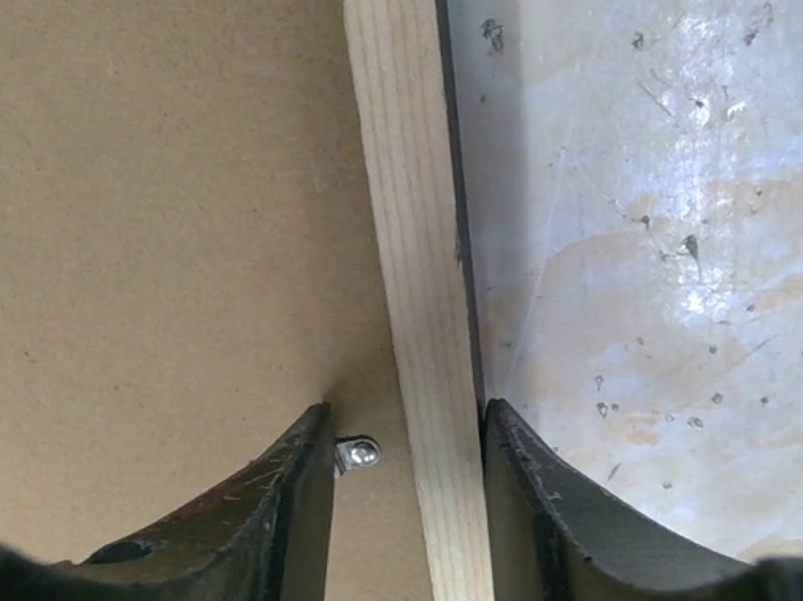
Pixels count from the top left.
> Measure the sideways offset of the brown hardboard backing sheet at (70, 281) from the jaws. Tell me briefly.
Just about 72 mm to the left.
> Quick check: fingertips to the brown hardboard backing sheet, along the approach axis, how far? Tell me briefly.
18 mm from the fingertips.
